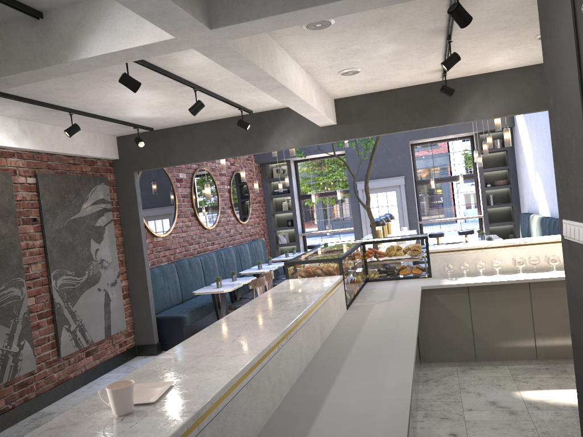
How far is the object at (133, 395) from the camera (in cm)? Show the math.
Opposite edges: (111, 409), (172, 381)
Actual span ≈ 23.4 cm
Span in the image = √((172 - 111)² + (409 - 381)²) = 67 px
Focal length ≈ 500 px
Depth = focal length · actual span / span in the image = 500 · 23.4 / 67 = 174.6 cm
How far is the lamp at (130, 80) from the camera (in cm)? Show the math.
Opposite edges: (121, 74), (140, 87)
Actual span ≈ 16.0 cm
Span in the image = √((140 - 121)² + (87 - 74)²) = 23 px
Depth = focal length · actual span / span in the image = 500 · 16.0 / 23 = 347.8 cm
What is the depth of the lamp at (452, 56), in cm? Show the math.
Opposite edges: (450, 41), (442, 68)
Actual span ≈ 22.5 cm
Span in the image = √((450 - 442)² + (68 - 41)²) = 28 px
Depth = focal length · actual span / span in the image = 500 · 22.5 / 28 = 401.8 cm
